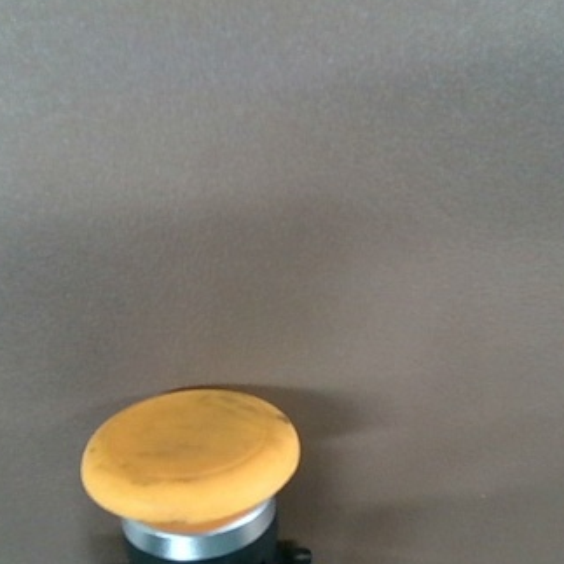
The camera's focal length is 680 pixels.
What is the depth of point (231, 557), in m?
0.118
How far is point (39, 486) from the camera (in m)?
0.148
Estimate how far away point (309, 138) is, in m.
0.118
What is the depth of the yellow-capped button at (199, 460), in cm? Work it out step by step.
Actual span ≈ 3.7 cm
Opposite edges: (82, 460), (297, 460)
Span in the image = 297 - 82 = 215 px
Depth = focal length · actual span / span in the image = 680 · 3.7 / 215 = 11.7 cm
